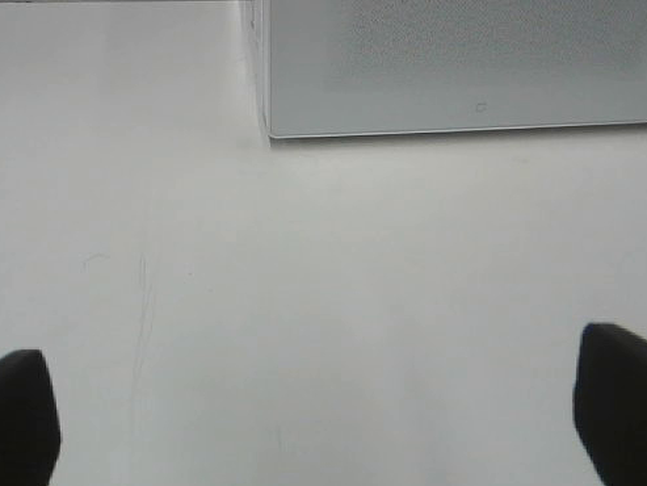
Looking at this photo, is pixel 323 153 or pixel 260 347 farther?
pixel 323 153

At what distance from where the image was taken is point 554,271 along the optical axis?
1.558 ft

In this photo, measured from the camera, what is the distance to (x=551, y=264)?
47.8 centimetres

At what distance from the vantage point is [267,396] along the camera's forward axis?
399 millimetres

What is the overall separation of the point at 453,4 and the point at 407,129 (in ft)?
0.37

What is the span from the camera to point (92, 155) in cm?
52.5

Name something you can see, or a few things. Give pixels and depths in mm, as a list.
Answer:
- microwave [491,36]: 475 mm

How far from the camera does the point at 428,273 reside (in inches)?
18.34

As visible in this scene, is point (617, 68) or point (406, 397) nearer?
point (406, 397)

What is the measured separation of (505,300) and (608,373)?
0.35 metres

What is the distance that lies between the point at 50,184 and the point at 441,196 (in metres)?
0.31

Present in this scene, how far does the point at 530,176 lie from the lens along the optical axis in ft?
1.77

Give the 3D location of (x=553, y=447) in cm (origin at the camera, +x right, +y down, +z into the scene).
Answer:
(13.6, 12.0, 39.1)

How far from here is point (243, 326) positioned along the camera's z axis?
42.9cm

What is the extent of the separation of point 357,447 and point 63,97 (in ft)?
1.30

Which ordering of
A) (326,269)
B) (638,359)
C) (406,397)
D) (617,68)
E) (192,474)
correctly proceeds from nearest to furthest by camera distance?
(638,359) → (192,474) → (406,397) → (326,269) → (617,68)

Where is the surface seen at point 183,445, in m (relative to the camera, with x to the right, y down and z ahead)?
(-0.080, 0.116, 0.376)

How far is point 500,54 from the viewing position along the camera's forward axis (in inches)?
19.25
